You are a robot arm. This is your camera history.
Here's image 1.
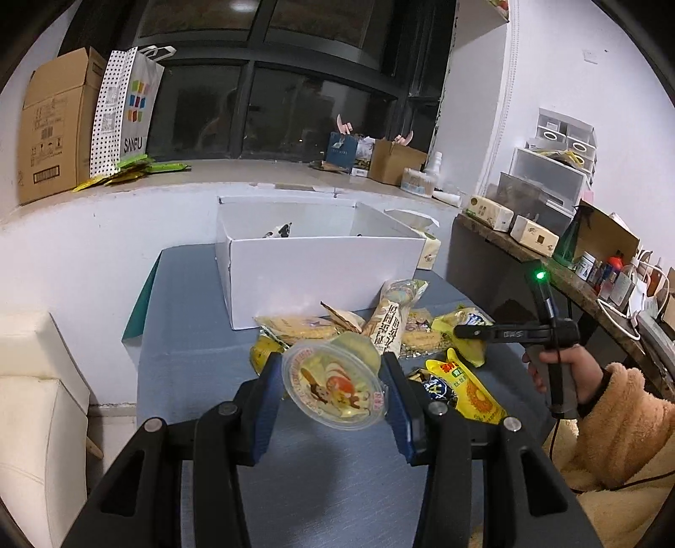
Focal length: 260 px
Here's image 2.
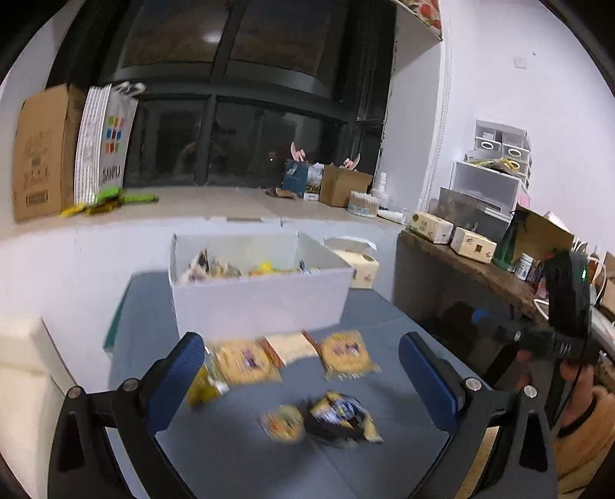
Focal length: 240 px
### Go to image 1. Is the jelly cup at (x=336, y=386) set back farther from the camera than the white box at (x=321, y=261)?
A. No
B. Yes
A. No

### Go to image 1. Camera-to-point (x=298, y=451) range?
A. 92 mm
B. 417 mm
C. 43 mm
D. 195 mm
D. 195 mm

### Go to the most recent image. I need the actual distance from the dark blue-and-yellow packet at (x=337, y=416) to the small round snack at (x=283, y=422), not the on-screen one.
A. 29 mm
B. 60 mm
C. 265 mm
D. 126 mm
B. 60 mm

